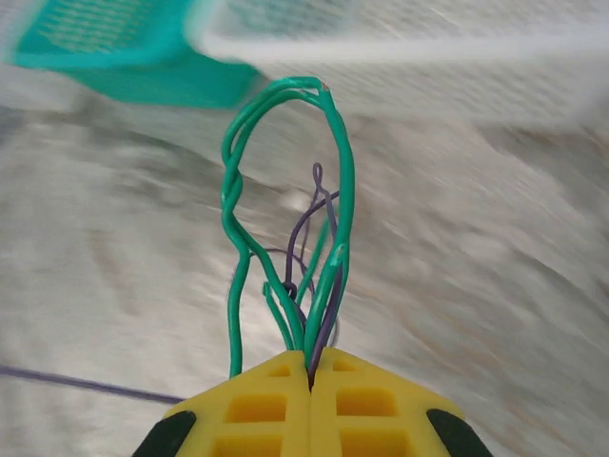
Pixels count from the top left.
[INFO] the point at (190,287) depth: 29.2 cm
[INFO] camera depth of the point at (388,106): 25.1 cm
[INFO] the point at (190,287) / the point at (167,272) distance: 3.0 cm
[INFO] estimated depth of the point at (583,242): 19.8 cm
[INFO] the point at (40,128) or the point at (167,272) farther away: the point at (40,128)
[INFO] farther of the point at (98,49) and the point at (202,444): the point at (98,49)
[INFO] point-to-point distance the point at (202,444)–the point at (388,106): 23.8 cm
